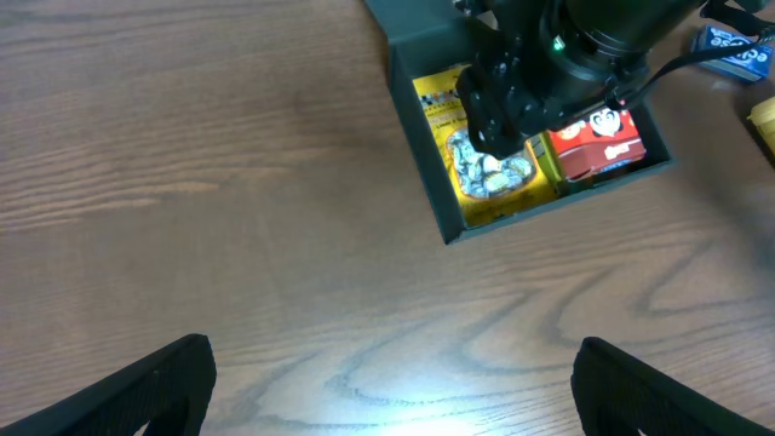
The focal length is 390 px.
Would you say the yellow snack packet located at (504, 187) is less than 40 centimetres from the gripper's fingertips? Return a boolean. True
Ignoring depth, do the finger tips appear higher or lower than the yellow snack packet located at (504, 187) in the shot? Lower
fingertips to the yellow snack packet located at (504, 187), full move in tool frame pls Right by 10.8 centimetres, down by 6.6 centimetres, forward by 27.9 centimetres
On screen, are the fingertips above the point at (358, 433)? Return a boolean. True
